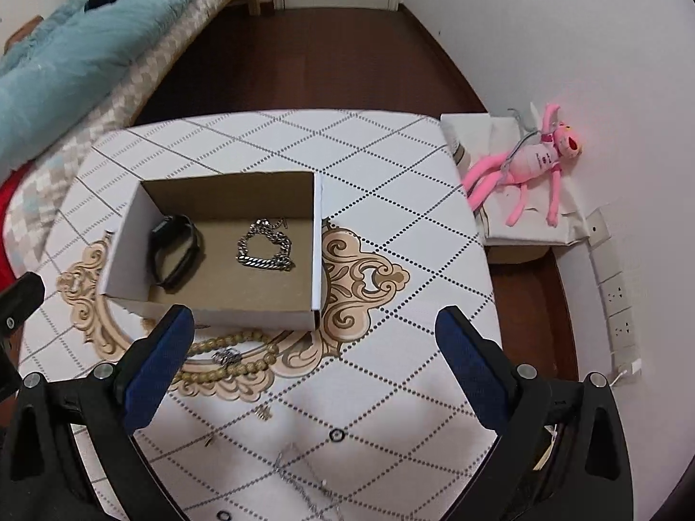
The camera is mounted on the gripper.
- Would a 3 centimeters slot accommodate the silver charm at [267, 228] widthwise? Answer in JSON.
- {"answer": false}
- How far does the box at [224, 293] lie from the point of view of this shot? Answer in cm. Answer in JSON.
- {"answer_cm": 26.4}
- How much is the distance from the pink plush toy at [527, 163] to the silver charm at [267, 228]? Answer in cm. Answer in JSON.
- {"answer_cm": 68.9}
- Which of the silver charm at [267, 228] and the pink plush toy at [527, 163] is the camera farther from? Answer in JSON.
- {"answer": "pink plush toy"}
